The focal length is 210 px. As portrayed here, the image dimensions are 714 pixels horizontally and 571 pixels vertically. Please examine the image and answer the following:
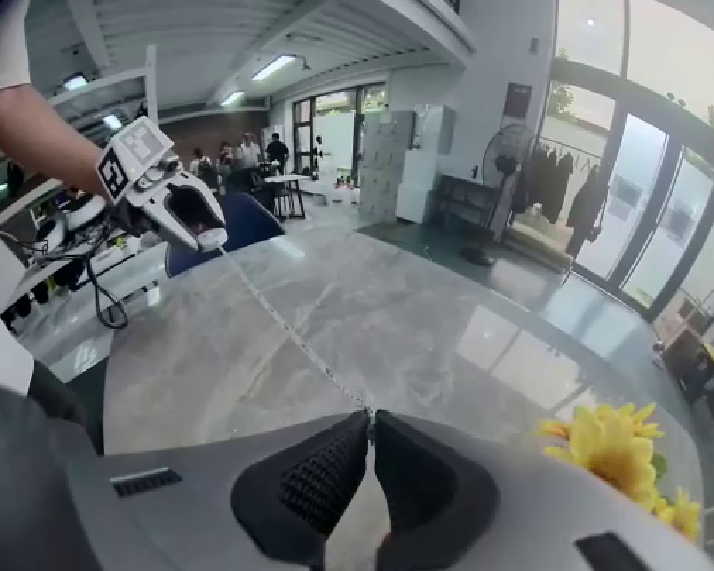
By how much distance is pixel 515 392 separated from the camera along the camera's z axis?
22.8 centimetres

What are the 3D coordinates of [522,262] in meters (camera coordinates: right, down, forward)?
(2.185, -0.348, 2.360)

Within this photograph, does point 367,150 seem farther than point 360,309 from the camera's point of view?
Yes

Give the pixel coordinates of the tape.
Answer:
(292,333)

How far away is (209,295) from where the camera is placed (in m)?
0.379

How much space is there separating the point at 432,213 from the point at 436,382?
3.302 meters

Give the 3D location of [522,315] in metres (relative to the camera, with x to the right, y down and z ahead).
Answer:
(0.340, 0.055, 0.361)

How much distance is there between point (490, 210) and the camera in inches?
100.75

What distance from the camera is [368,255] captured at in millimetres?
516

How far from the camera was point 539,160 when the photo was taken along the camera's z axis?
6.103ft

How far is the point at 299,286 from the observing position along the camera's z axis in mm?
404

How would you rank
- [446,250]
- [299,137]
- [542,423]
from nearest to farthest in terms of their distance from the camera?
[542,423] → [446,250] → [299,137]

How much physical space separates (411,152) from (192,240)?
128.96 inches

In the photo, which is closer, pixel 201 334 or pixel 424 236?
pixel 201 334

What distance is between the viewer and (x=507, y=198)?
7.572 ft

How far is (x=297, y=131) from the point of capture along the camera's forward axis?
4849 millimetres

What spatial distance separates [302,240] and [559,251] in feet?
11.308

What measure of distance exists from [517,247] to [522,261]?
1.236 feet
